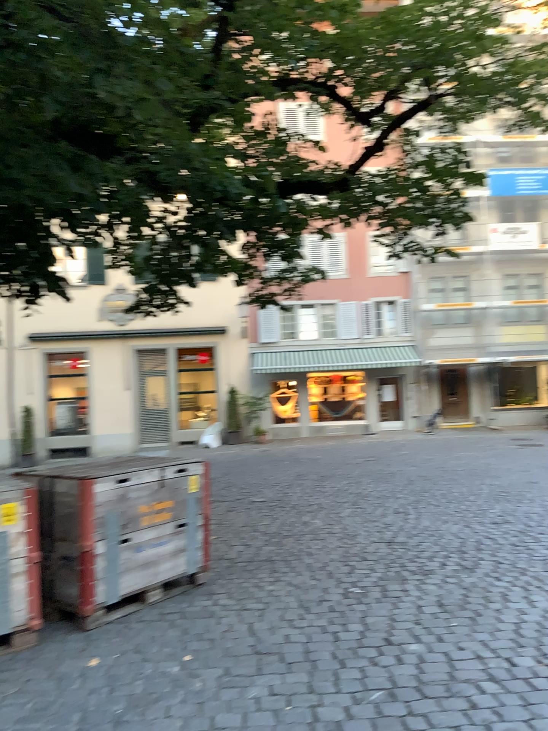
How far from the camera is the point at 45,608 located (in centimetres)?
403

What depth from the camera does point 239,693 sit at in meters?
2.92

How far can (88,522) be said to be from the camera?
3.93m

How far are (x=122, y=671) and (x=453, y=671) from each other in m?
1.71

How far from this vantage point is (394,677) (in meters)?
3.05

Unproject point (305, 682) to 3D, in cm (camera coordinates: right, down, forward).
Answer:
(16, 161, 301)

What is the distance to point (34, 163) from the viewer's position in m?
4.00

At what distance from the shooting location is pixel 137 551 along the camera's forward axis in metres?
4.17

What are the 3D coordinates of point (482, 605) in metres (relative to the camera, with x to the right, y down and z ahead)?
(1.36, 1.61, 3.96)

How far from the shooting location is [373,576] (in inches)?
180

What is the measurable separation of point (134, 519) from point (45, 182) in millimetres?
2424

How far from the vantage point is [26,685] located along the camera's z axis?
3068mm

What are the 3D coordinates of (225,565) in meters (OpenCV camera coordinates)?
(-0.38, 1.68, 4.94)

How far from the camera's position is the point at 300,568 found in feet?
15.8
